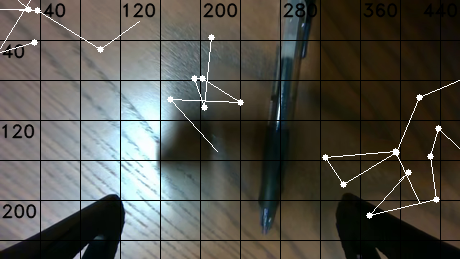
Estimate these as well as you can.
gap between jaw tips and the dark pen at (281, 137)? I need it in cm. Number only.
4.4

